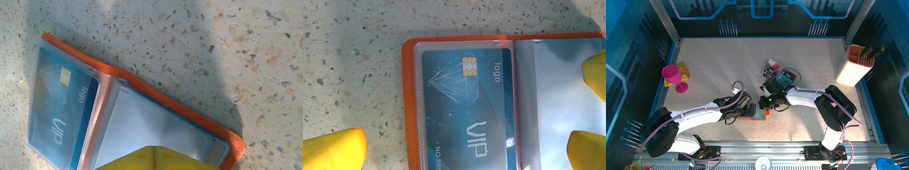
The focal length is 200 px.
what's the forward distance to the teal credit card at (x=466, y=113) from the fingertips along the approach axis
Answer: Approx. 0.025 meters.
